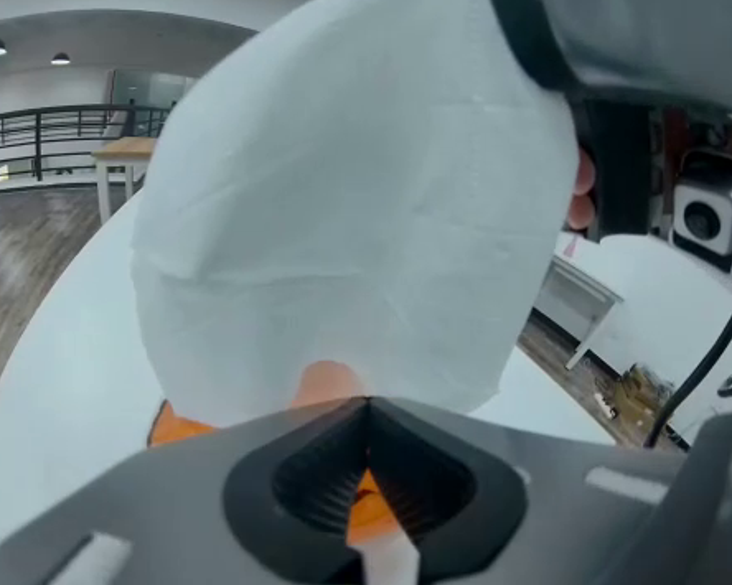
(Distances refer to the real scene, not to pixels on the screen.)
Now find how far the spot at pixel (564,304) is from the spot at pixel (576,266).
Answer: 0.61 m
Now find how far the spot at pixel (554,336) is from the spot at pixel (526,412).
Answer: 2.42 m
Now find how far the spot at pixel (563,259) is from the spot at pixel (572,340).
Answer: 0.91 m
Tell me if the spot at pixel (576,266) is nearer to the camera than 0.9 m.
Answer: no
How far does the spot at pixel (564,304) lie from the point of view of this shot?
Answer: 2.01 m
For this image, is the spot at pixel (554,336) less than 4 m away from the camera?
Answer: yes
